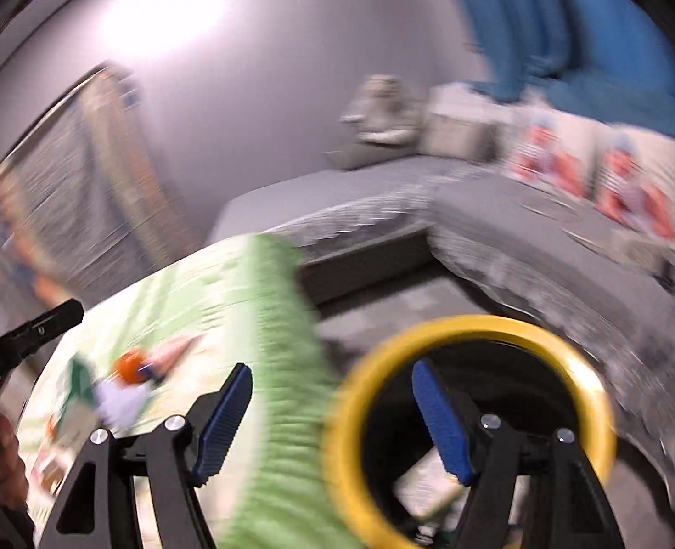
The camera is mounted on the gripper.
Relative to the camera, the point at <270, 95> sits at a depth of 1.559 metres.
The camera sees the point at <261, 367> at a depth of 0.289 metres.
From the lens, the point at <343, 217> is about 1.049 metres away.
